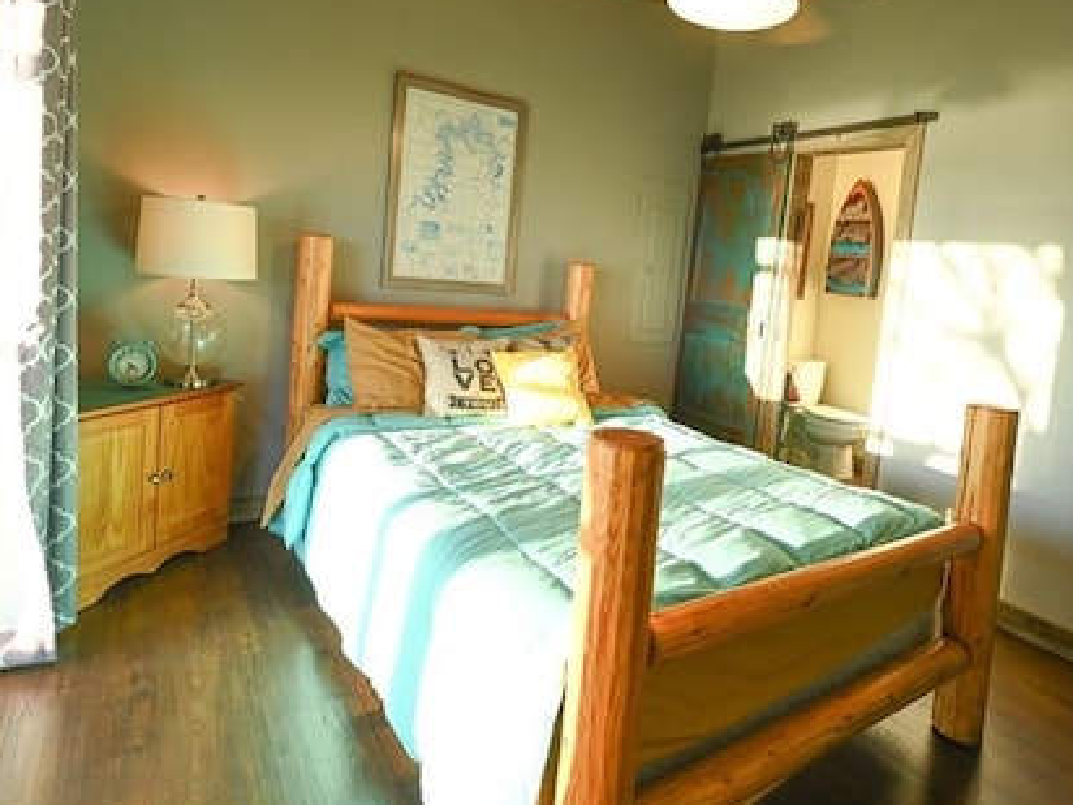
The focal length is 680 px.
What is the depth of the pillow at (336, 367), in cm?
296.3
